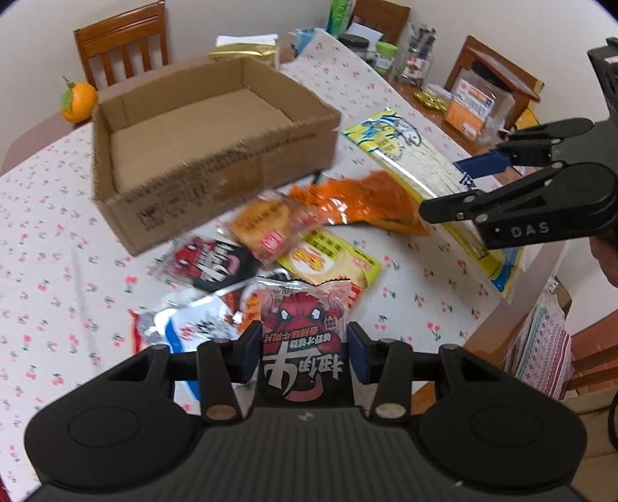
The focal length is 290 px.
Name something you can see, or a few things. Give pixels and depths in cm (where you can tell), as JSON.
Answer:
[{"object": "orange foil packets", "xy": [359, 201], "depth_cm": 27.7}, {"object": "tablecloth", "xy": [46, 246]}]

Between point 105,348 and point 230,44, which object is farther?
point 230,44

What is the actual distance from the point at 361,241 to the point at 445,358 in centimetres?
20.7

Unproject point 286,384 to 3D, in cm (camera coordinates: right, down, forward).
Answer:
(-1.0, 6.2, 13.4)

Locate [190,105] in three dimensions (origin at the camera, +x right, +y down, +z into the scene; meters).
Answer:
(-0.182, -0.244, 0.379)

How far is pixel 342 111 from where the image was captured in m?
0.418

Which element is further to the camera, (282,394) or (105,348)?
(105,348)

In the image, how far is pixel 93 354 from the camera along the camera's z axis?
7.56 inches

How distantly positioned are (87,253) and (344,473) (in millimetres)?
314

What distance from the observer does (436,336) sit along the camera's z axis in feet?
0.777

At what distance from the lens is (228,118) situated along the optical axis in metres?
0.361

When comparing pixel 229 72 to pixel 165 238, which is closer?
pixel 165 238

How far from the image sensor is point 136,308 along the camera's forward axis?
0.221 meters

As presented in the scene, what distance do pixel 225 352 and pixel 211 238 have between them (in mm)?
185

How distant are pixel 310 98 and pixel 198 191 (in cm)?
17.3

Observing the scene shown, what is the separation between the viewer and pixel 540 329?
0.582 metres

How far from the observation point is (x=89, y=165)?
30.9 centimetres

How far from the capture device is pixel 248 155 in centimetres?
24.2
